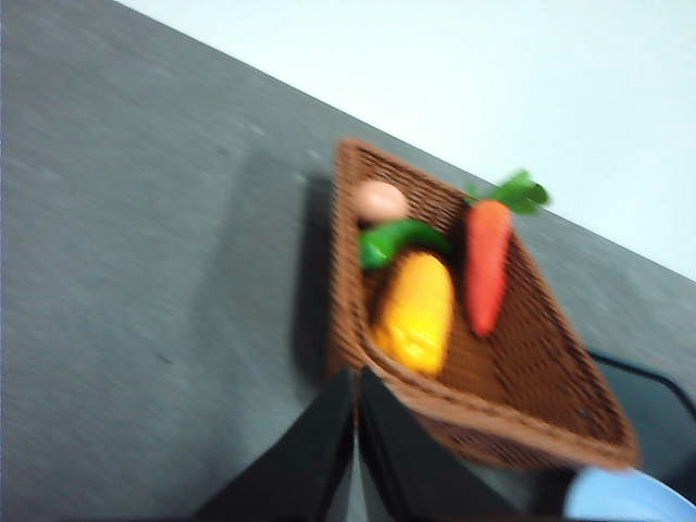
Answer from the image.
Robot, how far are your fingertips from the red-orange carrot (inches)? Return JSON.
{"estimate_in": 12.7}
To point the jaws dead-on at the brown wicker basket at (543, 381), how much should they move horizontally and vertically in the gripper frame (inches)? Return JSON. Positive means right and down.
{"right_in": 5.1, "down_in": 5.1}
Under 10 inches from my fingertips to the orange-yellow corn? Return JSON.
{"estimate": true}
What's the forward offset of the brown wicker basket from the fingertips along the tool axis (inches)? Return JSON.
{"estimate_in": 7.5}
